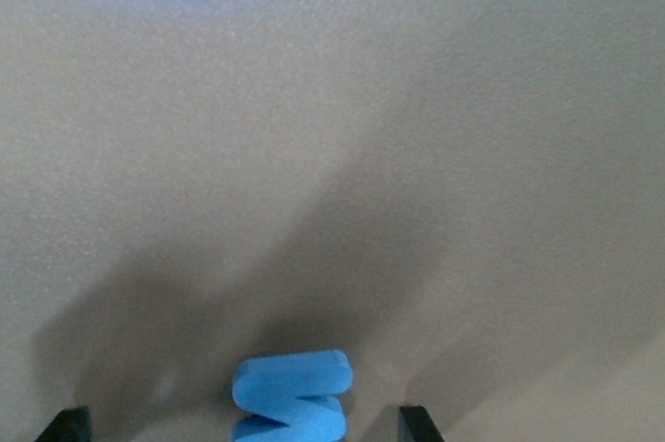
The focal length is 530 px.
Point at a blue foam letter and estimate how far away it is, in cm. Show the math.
Pixel: (293, 429)
Edge pixels: (242, 407), (344, 420)
Size in the image = √((344 − 242)² + (420 − 407)²) = 103 px
Real size ≈ 2.8 cm
Distance from the camera = focal length × real size ÷ size in the image = 530 × 2.8 ÷ 103 = 14.4 cm
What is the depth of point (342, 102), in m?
0.128
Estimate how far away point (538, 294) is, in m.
0.143
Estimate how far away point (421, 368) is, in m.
0.147
